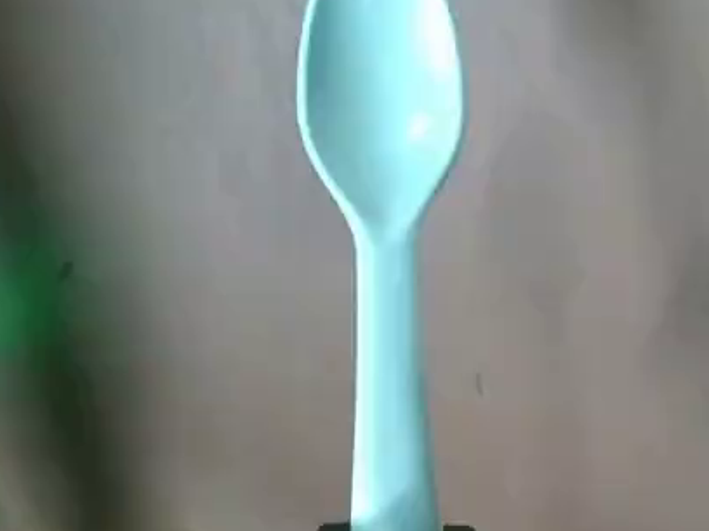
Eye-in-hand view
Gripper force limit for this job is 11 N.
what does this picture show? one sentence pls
A pale turquoise spoon is seen upright in the middle of the frame, over a blurry grey-brown surface.
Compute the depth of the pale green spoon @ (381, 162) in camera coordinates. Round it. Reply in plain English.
It's roughly 0.13 meters from the lens.
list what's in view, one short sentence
There's a pale turquoise spoon, a plain grey-brown surface, a blurry green patch at the left and small dark tips at the bottom edge.
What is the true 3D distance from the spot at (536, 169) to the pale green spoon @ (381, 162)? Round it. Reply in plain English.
0.07 meters or so.
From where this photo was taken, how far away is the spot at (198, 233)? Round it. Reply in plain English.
The camera is 0.27 meters from the spot at (198, 233).
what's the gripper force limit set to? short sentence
The gripper force limit is 11 N.
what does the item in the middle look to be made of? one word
Plastic
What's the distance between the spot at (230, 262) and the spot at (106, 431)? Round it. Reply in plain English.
Around 0.19 meters, point to point.
